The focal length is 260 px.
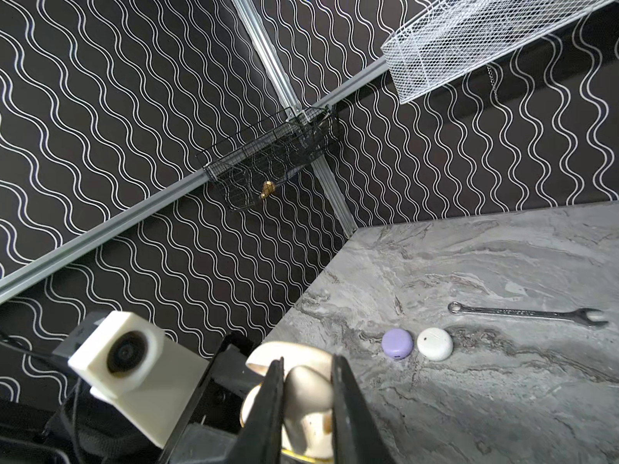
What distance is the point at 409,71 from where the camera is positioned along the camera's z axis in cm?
45.9

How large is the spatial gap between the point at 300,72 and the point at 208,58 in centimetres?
25.6

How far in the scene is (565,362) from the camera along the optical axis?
0.31 meters

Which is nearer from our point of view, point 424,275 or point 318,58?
point 424,275

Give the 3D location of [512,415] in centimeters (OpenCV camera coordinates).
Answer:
(22.4, 18.9, 29.3)

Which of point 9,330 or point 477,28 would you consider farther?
point 9,330

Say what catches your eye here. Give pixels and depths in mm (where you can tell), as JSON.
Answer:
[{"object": "earbud", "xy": [308, 389], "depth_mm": 90}, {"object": "case", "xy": [267, 358]}]

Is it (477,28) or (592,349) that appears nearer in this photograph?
(592,349)

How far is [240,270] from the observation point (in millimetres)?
685

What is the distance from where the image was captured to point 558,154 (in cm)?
50.3

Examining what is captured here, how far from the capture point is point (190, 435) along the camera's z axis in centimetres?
14.7

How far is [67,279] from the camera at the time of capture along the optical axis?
1.526 ft

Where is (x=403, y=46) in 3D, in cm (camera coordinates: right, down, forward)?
(17.4, -32.5, 47.5)

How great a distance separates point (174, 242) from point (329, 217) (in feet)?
1.66

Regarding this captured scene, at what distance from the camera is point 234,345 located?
0.20 meters

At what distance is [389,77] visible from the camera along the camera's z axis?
623mm

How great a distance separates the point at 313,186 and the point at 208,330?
51.3 centimetres

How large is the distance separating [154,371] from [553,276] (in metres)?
0.53
